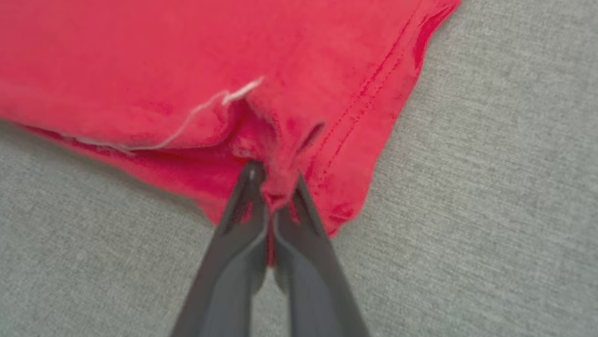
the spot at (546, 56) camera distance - 6.7 inches
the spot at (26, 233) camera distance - 6.8 inches
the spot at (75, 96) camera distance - 6.8 inches
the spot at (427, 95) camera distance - 6.6 inches
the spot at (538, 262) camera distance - 5.9 inches
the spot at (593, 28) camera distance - 6.9 inches
